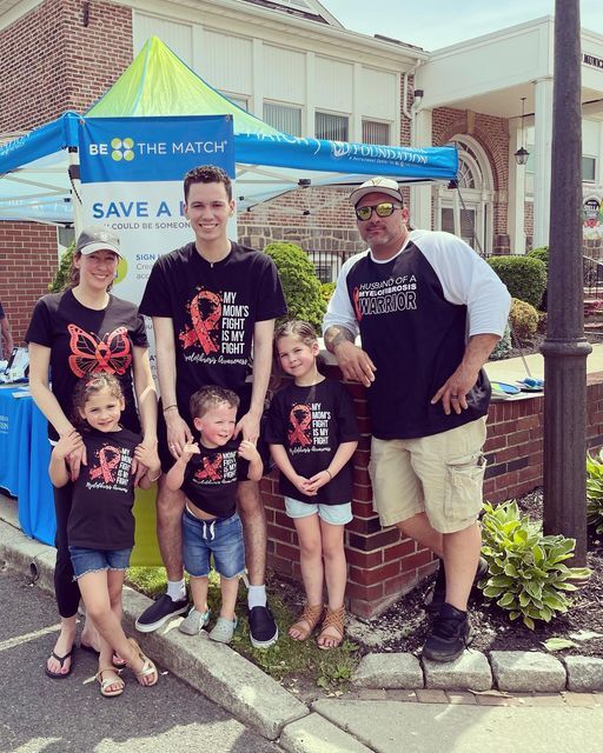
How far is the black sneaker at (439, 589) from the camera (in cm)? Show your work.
Opposite edges: (424, 598), (488, 567)
Actual size across the line of sight ≈ 33.1 cm
Apparent size = √((488 − 424)² + (598 − 567)²) = 71 px
Focal length ≈ 750 px
Depth = focal length × actual size / apparent size = 750 × 33.1 / 71 = 349.6 cm
